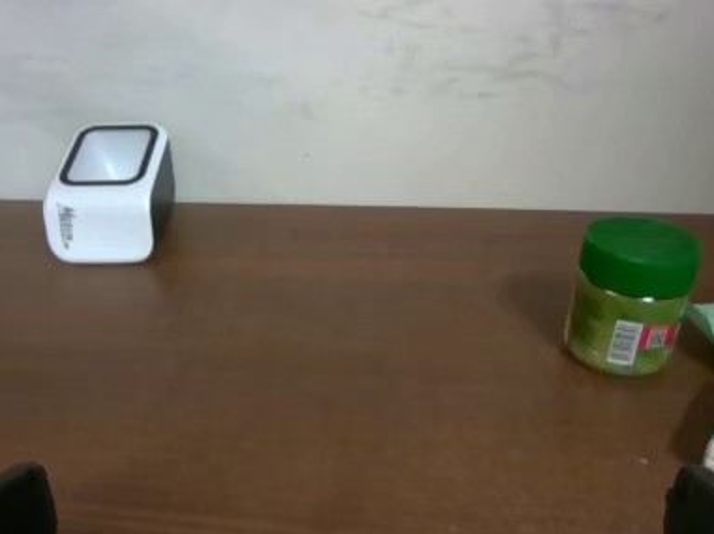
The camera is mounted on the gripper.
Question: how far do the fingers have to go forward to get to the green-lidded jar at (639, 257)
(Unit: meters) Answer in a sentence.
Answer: Along the tool axis, the green-lidded jar at (639, 257) sits beyond the tool tip by 0.250 m.

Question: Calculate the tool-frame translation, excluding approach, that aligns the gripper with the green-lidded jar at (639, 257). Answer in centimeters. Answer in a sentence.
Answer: Aligning the claw with the green-lidded jar at (639, 257) in the gripper's frame takes 16.3 cm to the right and 6.4 cm down.

